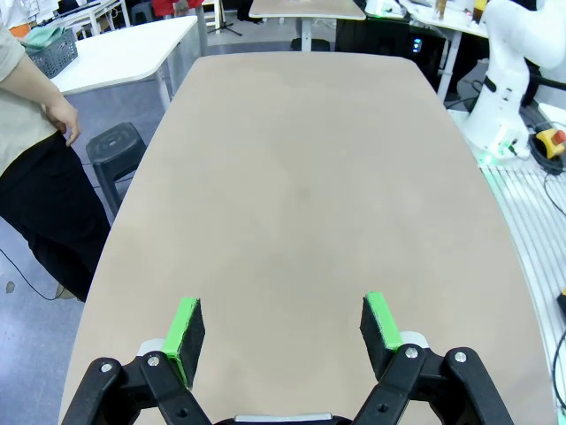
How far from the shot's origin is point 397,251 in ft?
1.297

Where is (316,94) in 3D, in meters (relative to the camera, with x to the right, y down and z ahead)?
(0.071, -0.260, 0.636)

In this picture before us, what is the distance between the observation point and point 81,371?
0.977ft

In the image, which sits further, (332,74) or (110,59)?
(110,59)

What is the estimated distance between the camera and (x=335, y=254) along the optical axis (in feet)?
1.297

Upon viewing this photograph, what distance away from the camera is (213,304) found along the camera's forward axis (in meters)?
0.358

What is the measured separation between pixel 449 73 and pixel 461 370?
2.116 meters

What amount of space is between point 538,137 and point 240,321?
969 mm

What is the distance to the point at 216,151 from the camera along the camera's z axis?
0.527 m

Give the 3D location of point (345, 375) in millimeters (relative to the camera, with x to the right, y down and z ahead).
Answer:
(66, 163, 302)

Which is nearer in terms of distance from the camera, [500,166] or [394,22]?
[500,166]

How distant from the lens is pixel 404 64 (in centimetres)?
75.0

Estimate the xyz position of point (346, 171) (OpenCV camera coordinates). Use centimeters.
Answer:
(9.9, -7.3, 48.8)

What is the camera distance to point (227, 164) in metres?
0.505

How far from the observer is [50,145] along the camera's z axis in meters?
0.617

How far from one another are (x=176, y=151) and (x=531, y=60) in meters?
0.784

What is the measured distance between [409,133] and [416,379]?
0.548 m

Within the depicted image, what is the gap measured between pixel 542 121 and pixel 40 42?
6.000 feet

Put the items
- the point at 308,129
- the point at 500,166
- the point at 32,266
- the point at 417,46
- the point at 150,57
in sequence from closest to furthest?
the point at 308,129 < the point at 500,166 < the point at 150,57 < the point at 32,266 < the point at 417,46

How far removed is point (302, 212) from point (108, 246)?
0.280 m

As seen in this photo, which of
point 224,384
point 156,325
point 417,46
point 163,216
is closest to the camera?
point 224,384

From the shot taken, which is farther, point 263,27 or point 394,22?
point 263,27

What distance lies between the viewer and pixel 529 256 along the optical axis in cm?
53.3
